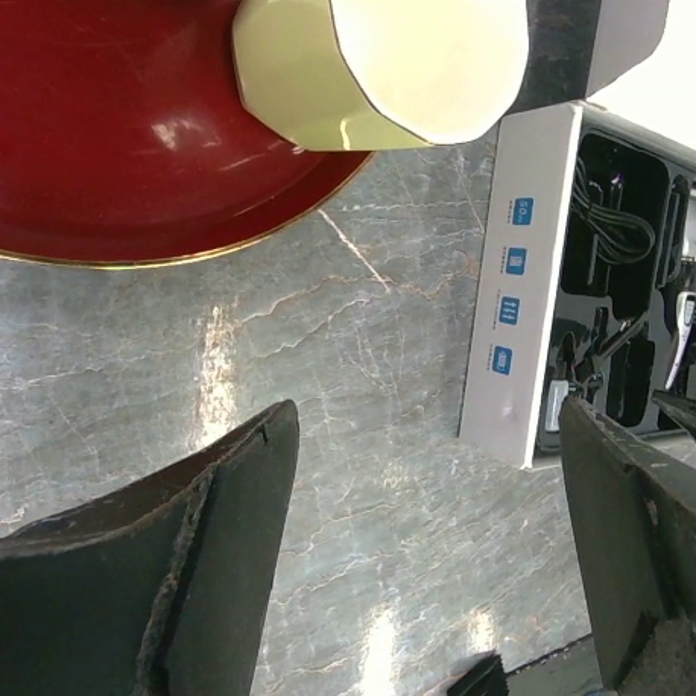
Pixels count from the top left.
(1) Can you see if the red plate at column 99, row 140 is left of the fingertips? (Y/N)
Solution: Y
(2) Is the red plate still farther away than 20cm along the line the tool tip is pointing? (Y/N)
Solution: N
